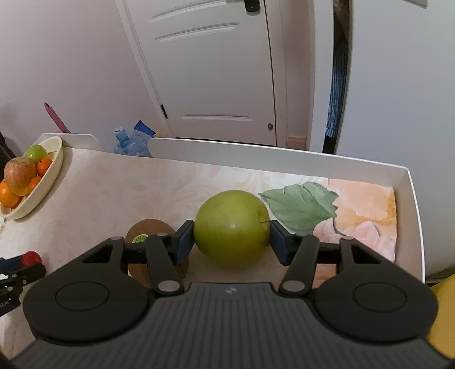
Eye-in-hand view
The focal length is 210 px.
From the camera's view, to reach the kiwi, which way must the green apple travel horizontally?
left
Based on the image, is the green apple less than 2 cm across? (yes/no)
no
